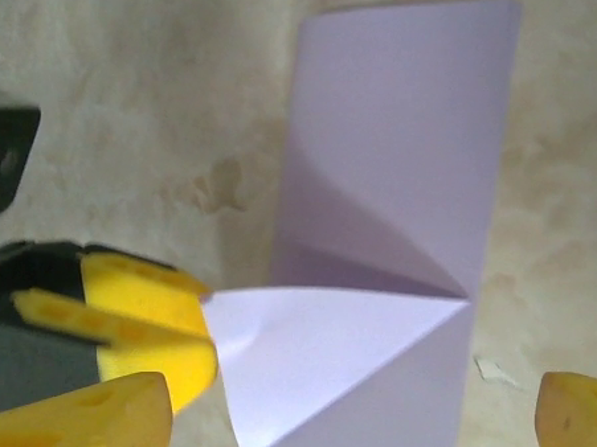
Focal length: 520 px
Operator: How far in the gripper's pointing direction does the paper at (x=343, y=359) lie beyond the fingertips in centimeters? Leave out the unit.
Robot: 8.6
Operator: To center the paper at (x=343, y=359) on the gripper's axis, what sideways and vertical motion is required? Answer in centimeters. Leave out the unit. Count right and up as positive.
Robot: (-0.3, -7.0)
